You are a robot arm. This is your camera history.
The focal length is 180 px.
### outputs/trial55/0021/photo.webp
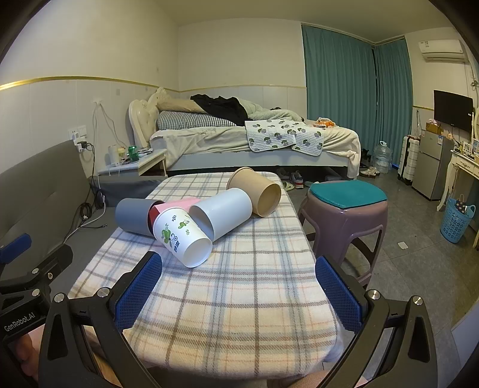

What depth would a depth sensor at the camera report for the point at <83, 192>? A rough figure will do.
29 inches.
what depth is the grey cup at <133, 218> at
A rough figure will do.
12 inches.
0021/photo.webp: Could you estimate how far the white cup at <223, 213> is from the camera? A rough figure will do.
12 inches.
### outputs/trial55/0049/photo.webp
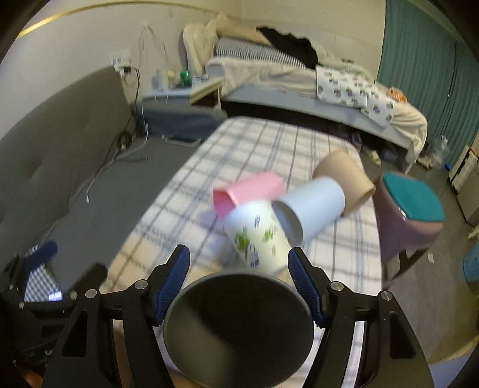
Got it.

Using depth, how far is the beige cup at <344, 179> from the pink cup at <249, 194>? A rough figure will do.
6 inches.
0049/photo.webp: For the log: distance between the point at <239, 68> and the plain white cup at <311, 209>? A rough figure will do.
55 inches.
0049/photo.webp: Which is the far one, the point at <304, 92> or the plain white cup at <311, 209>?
The point at <304, 92>.
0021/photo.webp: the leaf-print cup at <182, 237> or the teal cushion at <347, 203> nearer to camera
The leaf-print cup.
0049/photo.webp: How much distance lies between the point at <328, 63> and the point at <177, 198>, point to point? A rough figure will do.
71 inches.
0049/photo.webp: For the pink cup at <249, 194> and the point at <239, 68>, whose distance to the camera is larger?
The point at <239, 68>.
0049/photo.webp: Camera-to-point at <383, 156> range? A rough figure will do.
52 inches.
